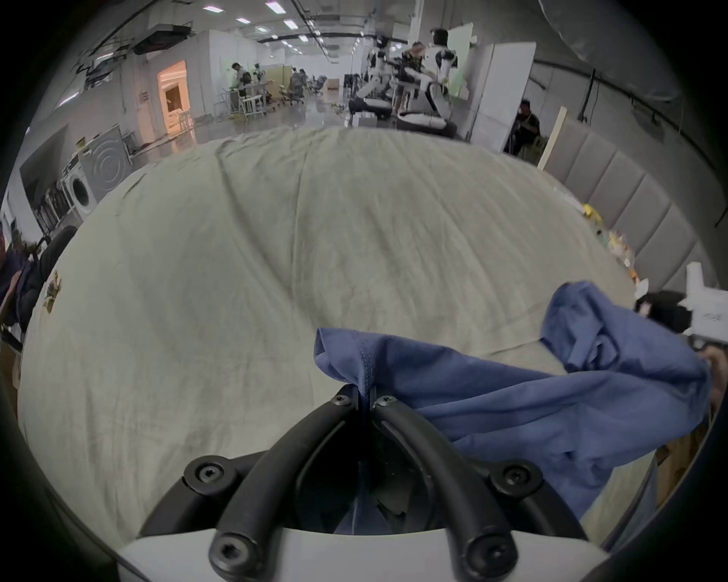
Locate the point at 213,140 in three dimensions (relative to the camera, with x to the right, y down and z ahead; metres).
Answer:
(-2.558, -2.571, 2.452)

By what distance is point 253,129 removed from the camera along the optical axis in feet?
8.466

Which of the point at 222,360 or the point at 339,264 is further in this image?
the point at 339,264

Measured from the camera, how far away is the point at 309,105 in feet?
11.999

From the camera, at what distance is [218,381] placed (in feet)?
0.458

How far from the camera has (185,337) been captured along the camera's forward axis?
156 mm

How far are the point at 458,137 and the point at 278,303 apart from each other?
3.867 m

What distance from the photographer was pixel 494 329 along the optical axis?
0.641 feet

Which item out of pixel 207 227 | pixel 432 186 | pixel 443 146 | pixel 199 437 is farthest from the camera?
pixel 443 146

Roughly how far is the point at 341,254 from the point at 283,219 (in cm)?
10.1

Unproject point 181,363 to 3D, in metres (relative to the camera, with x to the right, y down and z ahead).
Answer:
(-0.165, 0.065, 0.141)

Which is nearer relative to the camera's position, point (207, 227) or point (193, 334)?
point (193, 334)

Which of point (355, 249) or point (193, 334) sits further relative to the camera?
point (355, 249)

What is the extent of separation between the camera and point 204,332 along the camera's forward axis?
0.530ft

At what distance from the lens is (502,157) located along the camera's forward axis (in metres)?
0.674

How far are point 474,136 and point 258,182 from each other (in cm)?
349.4

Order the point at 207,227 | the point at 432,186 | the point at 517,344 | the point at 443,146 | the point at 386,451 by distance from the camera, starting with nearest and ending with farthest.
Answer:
the point at 386,451 < the point at 517,344 < the point at 207,227 < the point at 432,186 < the point at 443,146

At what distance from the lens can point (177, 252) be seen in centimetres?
21.5

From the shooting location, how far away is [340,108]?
3.335 meters

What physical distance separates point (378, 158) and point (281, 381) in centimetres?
46.5

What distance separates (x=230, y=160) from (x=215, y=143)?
0.300m

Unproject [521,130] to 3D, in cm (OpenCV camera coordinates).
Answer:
(268.7, -276.2, 233.6)

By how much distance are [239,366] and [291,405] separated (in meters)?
0.054
